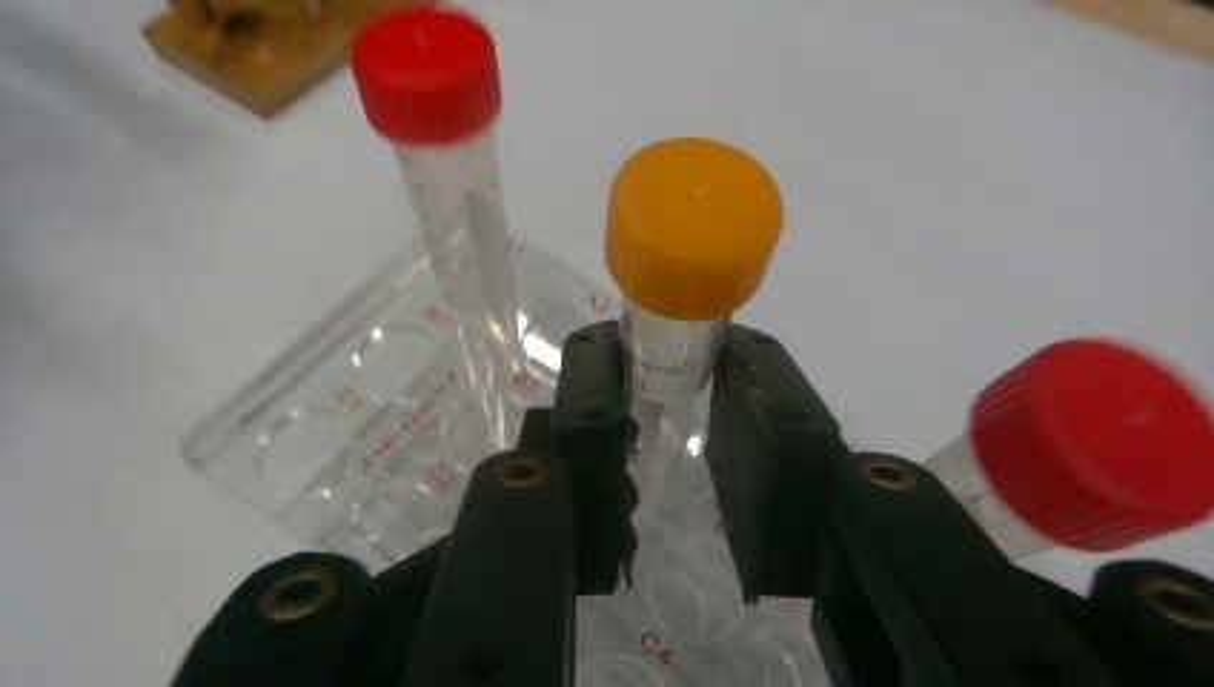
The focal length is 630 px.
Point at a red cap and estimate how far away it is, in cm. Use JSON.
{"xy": [1089, 422], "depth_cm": 6.3}
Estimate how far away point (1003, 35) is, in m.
0.310
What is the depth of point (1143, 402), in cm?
6.4
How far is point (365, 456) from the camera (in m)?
0.117
